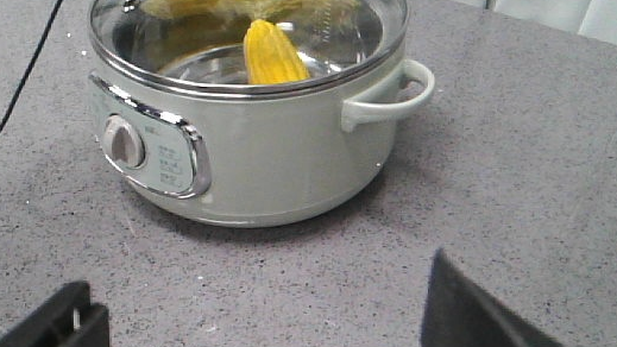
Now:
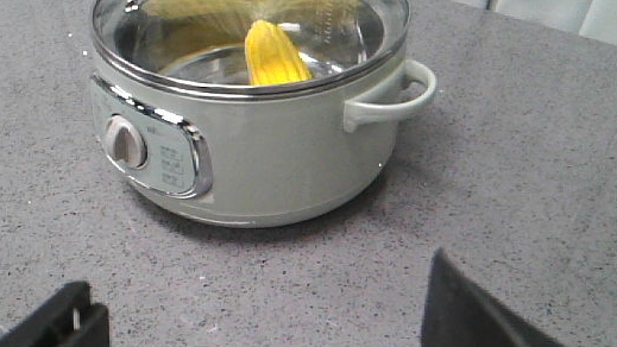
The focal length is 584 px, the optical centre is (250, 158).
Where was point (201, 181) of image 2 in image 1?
[199, 180]
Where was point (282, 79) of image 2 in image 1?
[280, 78]
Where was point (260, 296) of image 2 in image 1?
[259, 296]
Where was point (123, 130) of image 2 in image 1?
[121, 129]
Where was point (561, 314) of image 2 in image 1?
[560, 313]
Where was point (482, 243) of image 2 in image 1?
[480, 242]
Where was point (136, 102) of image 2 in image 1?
[134, 102]
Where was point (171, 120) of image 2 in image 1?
[170, 120]
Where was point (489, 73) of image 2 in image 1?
[488, 72]
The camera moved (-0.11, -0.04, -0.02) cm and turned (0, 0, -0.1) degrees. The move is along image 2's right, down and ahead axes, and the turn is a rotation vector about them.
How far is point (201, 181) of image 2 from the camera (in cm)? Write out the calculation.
Match in image 1: (199, 180)
Lens distortion: small
With the camera's turn undone = (199, 180) rotated by (0, 0, 0.1) degrees = (199, 180)
Parallax in x = 199 - 201 = -2 px, too small to triangulate
Depth ≈ 39.4 cm
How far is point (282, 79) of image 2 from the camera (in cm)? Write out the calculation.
Match in image 1: (280, 78)
Lens distortion: small
With the camera's turn undone = (280, 78) rotated by (0, 0, 0.1) degrees = (280, 78)
Parallax in x = 280 - 282 = -2 px, too small to triangulate
Depth ≈ 44.4 cm
